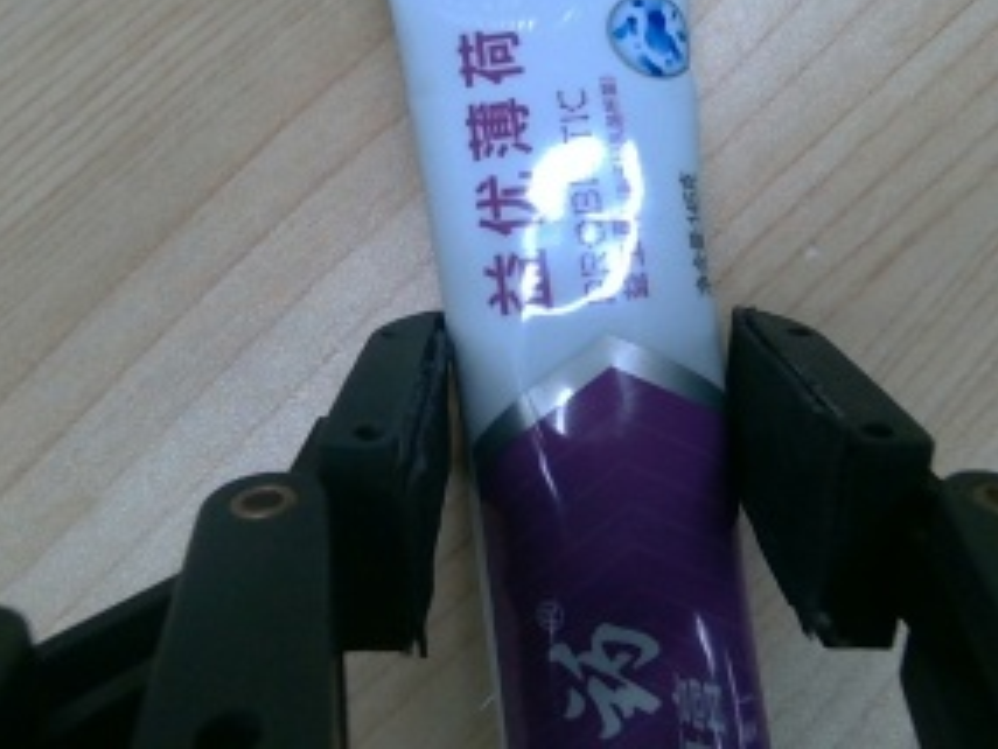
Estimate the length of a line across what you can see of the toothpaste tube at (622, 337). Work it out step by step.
True span: about 2.9 cm
Opposite edges: (455, 353), (716, 329)
Apparent span = sqrt((716 - 455)^2 + (353 - 329)^2) = 262 px
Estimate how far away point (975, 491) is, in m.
0.066
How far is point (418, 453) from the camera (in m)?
0.076
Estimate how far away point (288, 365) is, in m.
0.112
